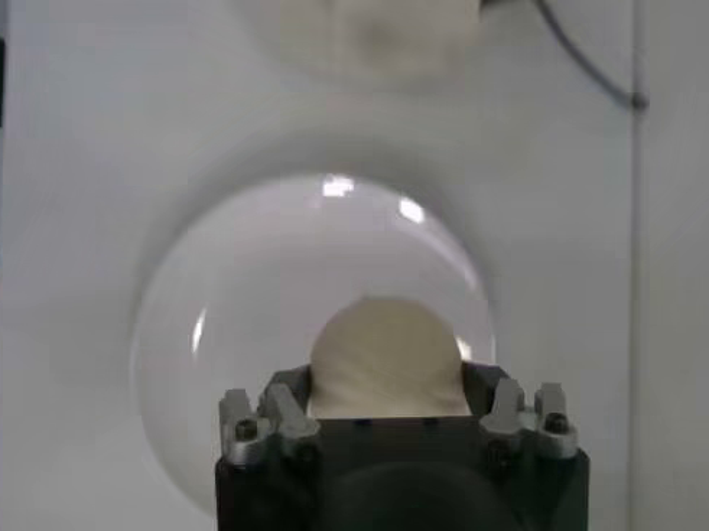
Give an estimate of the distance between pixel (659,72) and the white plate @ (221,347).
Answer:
Around 53.6 cm
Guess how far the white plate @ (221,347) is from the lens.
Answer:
Around 41.7 cm
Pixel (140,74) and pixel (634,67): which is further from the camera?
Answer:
Pixel (634,67)
